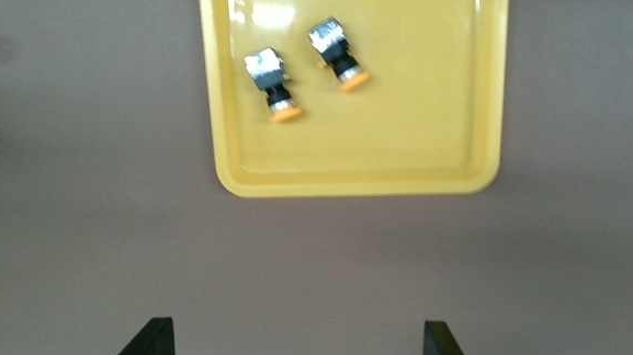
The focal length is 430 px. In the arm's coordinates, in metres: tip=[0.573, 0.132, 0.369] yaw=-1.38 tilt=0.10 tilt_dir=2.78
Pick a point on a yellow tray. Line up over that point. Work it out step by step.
Yellow tray: pixel (421, 14)
Where the gripper would land: (334, 164)
Gap right in the picture ~ 0.101 m
Gap up in the picture ~ 0.173 m
Picture right, in the arm's axes = (cos(yaw), sin(yaw)) = (cos(-1.38), sin(-1.38)) = (0.190, -0.982)
Picture up, in the arm's axes = (-sin(yaw), cos(yaw)) = (0.982, 0.190)
Move = gap right * picture right + gap up * picture up = 0.101 * (0.190, -0.982) + 0.173 * (0.982, 0.190) = (0.189, -0.066) m
Goal = tip + move = (0.573, 0.132) + (0.189, -0.066) = (0.762, 0.066) m
Distance to move = sqrt(0.189**2 + (-0.066)**2) = 0.200 m
Lined up before moving (within 0.02 m)? 0.200 >= 0.02, so no
